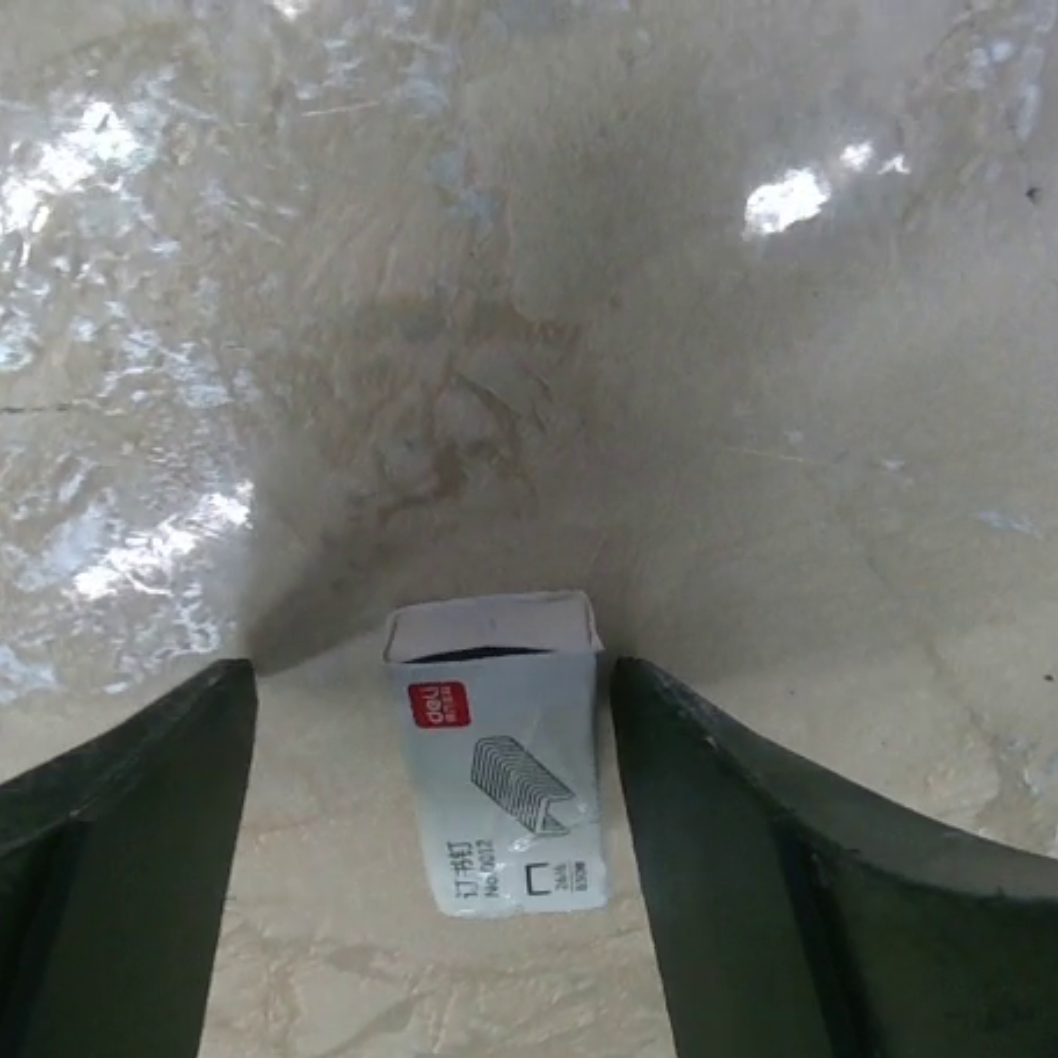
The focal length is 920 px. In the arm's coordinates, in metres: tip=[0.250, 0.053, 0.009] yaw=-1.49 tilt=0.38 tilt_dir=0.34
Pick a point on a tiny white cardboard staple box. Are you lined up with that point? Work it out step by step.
Tiny white cardboard staple box: pixel (493, 671)
Going straight down, the gripper lands at: (432, 680)
Offset right in the picture: about 0.010 m
Offset up in the picture: about 0.013 m
Picture right, in the arm's axes = (cos(yaw), sin(yaw)) = (cos(-1.49), sin(-1.49)) = (0.081, -0.997)
Picture up, in the arm's axes = (-sin(yaw), cos(yaw)) = (0.997, 0.081)
Move = offset right * picture right + offset up * picture up = 0.010 * (0.081, -0.997) + 0.013 * (0.997, 0.081) = (0.014, -0.009) m
Target = tip + move = (0.250, 0.053) + (0.014, -0.009) = (0.264, 0.044) m
Distance to move = sqrt(0.014^2 + (-0.009)^2) = 0.017 m
Lined up (within 0.02 m)? 0.017 < 0.02, so yes
